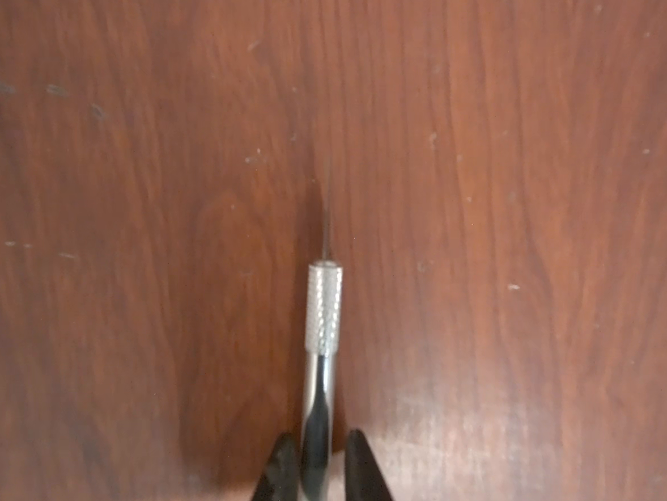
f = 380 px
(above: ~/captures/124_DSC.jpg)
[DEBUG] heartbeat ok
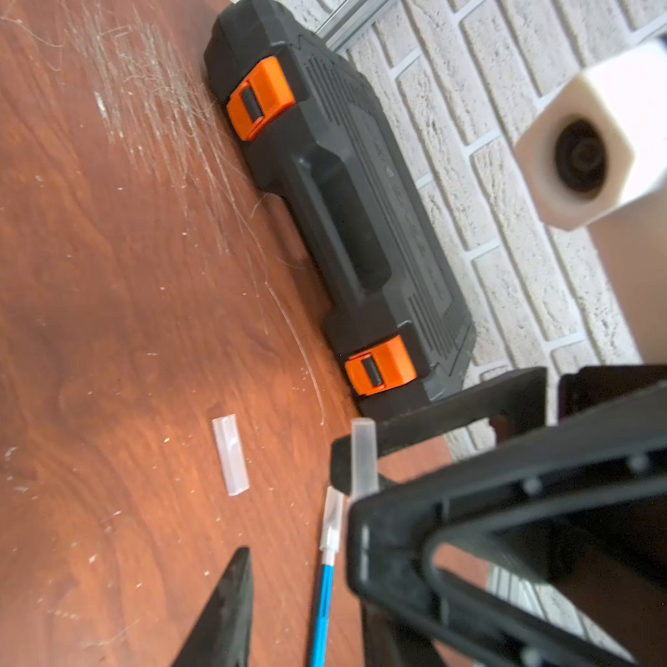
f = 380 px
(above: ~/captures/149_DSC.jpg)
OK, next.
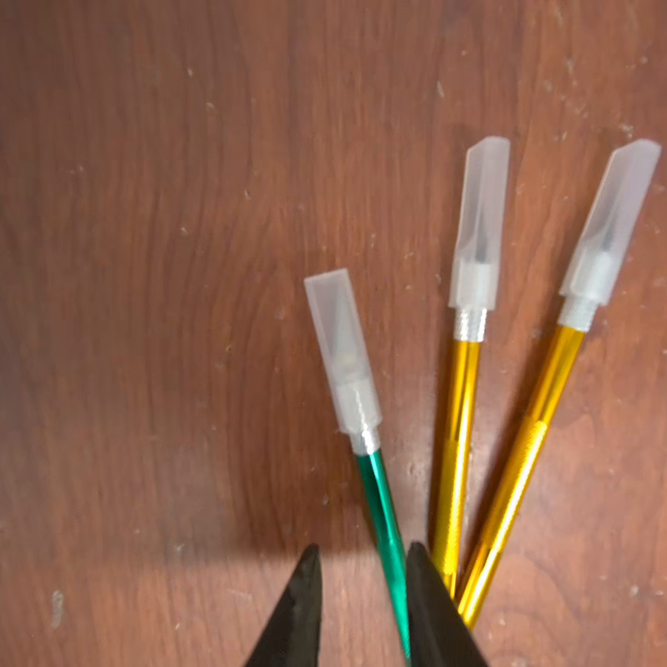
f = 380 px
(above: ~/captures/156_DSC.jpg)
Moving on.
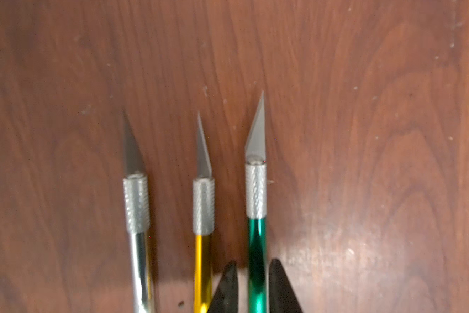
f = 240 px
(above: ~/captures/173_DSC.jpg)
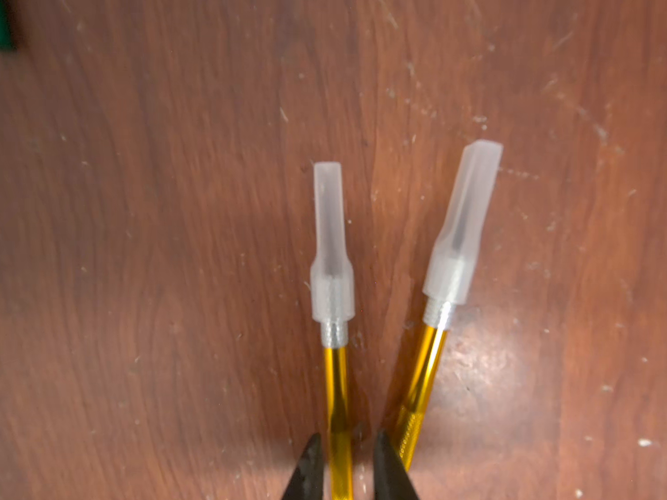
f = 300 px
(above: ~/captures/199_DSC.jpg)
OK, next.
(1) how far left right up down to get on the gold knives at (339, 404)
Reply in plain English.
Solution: It needs 0.4 centimetres left and 0.9 centimetres up.
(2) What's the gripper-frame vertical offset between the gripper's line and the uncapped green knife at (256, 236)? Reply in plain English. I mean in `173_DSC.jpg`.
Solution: That's 0.9 centimetres up, gripper frame.
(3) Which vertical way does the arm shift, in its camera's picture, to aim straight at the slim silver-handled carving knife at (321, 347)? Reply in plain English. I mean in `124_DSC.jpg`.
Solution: Up, as the camera sees it.
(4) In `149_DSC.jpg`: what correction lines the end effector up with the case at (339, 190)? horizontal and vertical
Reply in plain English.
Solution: 2.4 centimetres right and 5.4 centimetres up should do it.
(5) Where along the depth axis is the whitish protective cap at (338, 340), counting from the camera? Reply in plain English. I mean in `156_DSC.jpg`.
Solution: I'd estimate 10.4 centimetres.
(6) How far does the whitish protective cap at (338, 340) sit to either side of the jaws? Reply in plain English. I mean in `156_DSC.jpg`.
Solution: Roughly 0.8 centimetres left for the whitish protective cap at (338, 340).
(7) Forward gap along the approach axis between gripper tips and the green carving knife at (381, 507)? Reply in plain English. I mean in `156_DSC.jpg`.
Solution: 1.6 centimetres along the approach axis.
